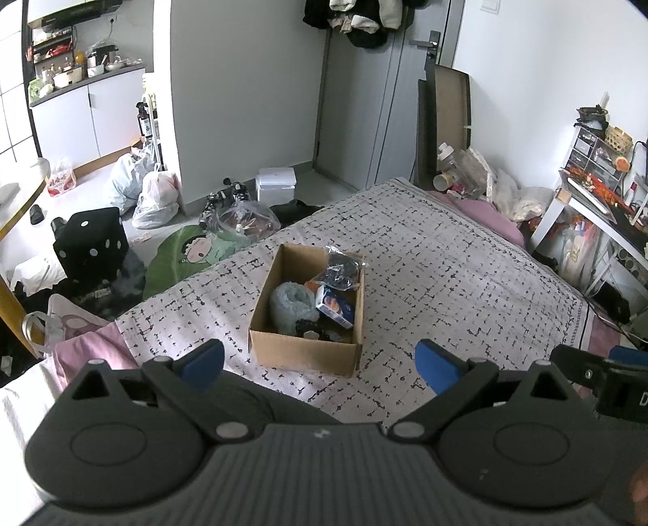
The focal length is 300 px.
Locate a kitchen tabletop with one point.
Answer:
(87, 80)

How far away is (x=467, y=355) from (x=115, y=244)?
1303 mm

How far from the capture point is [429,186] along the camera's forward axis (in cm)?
100.5

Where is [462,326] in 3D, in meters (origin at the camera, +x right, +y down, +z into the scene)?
(0.269, 0.107, 0.523)

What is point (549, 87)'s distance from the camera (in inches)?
28.80

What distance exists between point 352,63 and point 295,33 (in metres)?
0.355

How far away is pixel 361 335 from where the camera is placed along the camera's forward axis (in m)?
0.392

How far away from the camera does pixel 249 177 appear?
63.88 inches

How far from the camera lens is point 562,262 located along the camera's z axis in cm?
88.0

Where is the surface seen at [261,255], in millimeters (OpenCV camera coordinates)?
(-126, -30, 628)

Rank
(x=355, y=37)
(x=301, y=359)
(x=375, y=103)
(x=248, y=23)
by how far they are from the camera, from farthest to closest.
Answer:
(x=375, y=103) > (x=355, y=37) > (x=248, y=23) > (x=301, y=359)

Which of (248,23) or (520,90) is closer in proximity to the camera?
(520,90)

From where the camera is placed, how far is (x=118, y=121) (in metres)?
1.738

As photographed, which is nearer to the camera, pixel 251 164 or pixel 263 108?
pixel 263 108

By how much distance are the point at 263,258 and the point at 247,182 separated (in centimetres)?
112.7

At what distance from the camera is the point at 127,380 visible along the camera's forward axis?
0.246ft

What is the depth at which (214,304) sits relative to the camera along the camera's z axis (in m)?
0.522

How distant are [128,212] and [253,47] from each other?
1088mm
